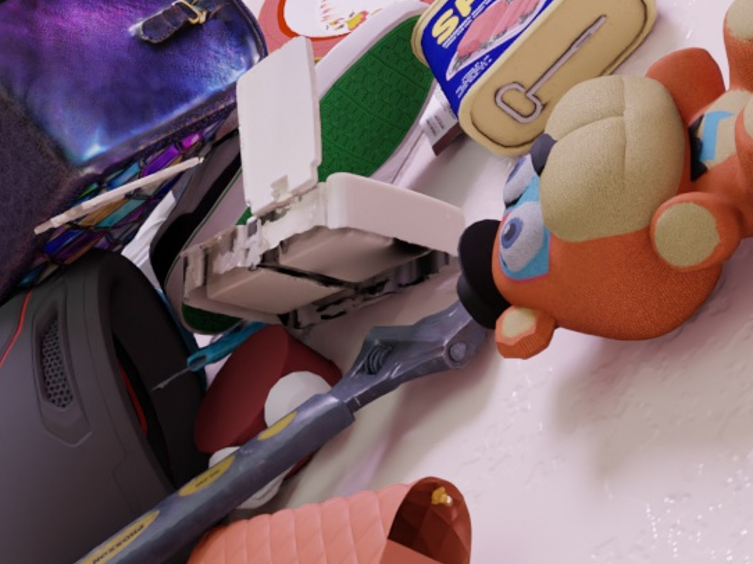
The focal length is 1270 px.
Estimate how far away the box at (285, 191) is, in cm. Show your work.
Edges: (45, 230), (305, 37)
Actual span ≈ 17.0 cm
Span in pixels = √((305 - 45)² + (230 - 37)²) = 324 px
Depth = focal length · actual span / span in pixels = 1270 · 17.0 / 324 = 66.6 cm
